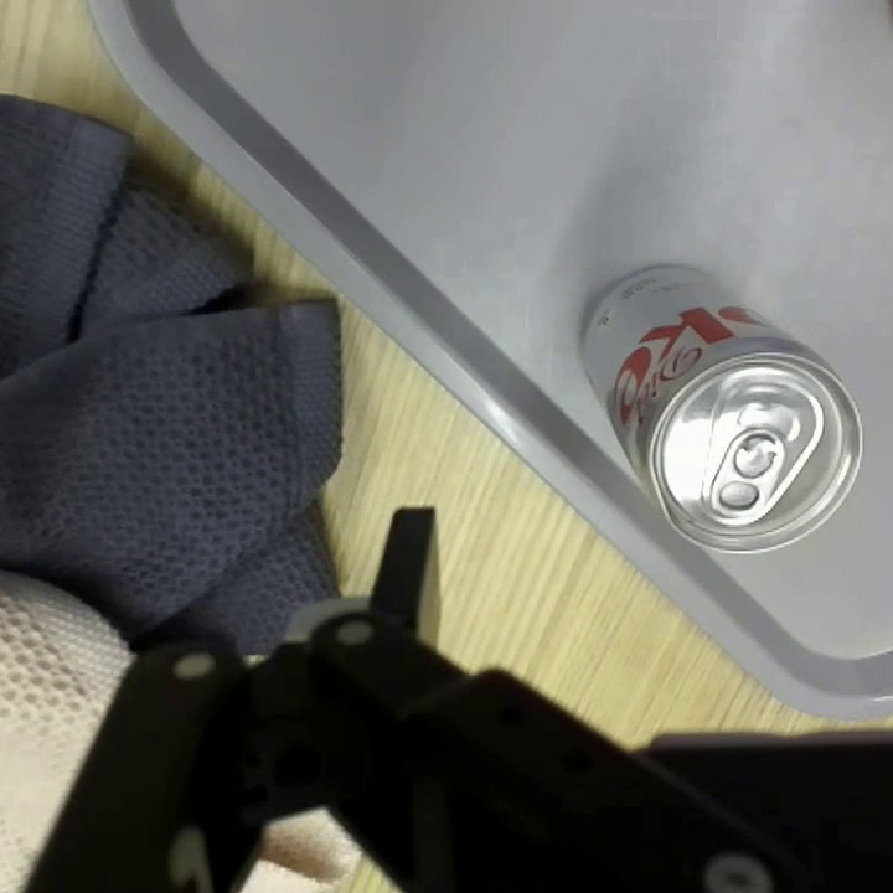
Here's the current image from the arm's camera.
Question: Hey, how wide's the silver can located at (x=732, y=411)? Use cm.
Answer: 5.0 centimetres.

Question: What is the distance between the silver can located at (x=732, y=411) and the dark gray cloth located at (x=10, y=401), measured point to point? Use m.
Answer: 0.200 metres.

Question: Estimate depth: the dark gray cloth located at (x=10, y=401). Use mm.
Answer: 258 millimetres.

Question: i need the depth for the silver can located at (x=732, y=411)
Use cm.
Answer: 21.9 centimetres.

